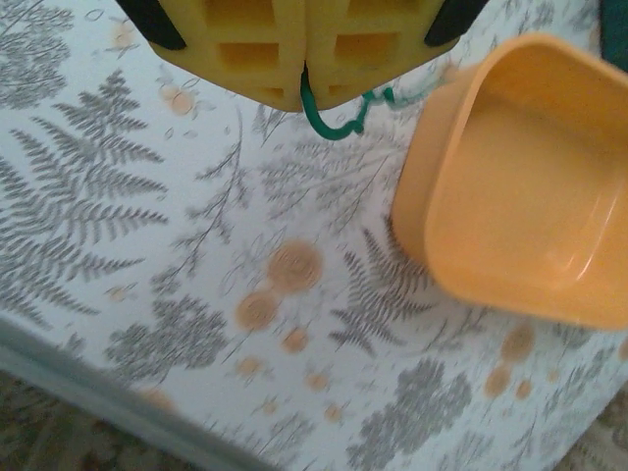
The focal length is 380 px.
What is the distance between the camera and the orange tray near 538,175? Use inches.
About 12 in
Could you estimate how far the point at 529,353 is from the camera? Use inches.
About 14 in
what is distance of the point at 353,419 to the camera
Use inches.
About 13 in
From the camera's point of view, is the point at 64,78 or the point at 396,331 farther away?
The point at 396,331
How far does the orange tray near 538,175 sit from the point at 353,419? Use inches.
About 10 in
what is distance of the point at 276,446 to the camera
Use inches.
About 12 in
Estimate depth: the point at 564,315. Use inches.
About 11 in
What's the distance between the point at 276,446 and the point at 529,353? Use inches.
About 10 in
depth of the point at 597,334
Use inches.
About 15 in
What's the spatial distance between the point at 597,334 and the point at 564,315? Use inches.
About 7 in
